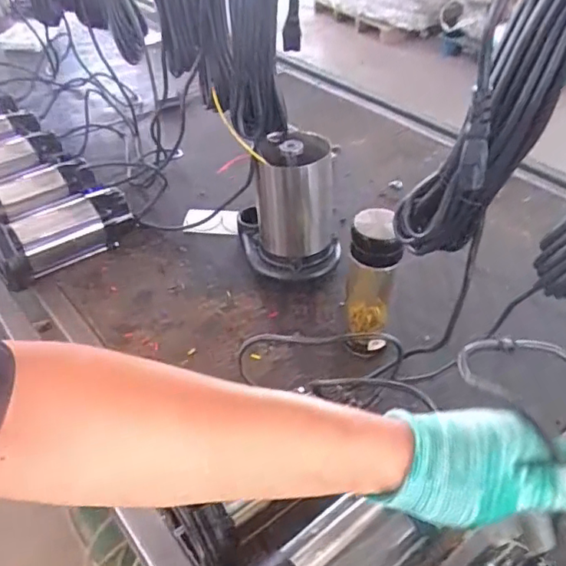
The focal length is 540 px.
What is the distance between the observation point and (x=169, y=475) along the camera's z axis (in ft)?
1.096

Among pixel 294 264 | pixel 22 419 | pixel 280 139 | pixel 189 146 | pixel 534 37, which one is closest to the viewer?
pixel 22 419

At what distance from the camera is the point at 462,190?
18.23 inches

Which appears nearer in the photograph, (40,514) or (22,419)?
(22,419)

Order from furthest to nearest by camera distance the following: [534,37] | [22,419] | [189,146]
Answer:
[189,146], [534,37], [22,419]

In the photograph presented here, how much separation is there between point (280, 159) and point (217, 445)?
539 millimetres

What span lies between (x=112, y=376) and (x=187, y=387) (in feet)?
0.147

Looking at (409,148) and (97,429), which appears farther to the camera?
(409,148)

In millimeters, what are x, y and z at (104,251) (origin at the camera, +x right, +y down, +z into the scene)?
(-311, -54, 950)

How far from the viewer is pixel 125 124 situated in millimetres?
1312

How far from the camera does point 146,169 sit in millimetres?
1029

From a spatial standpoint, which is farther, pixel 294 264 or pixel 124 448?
pixel 294 264

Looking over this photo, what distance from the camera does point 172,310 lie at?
0.849 m

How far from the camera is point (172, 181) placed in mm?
1064

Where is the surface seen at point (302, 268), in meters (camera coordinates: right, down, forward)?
(0.031, -0.023, 0.867)

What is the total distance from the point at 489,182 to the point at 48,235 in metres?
0.701

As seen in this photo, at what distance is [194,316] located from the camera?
2.775ft

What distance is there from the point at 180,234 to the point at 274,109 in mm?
343

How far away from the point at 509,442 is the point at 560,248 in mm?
177

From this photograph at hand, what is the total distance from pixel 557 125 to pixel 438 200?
30.27 inches

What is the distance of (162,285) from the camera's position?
89.7cm

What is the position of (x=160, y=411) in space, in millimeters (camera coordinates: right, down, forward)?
(-73, 77, 325)

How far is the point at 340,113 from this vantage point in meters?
1.486
